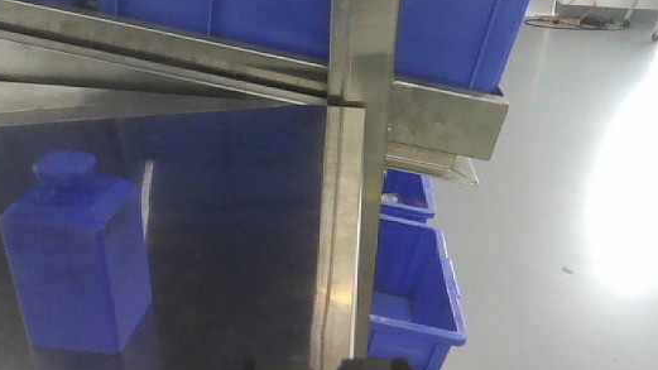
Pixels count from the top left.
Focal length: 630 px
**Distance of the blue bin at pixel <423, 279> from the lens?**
roughly 130.1 cm

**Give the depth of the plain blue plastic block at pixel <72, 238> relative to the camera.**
roughly 27.2 cm

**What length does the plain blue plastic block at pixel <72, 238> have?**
roughly 9.4 cm

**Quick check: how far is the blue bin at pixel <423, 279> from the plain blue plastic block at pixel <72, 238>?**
roughly 108.0 cm

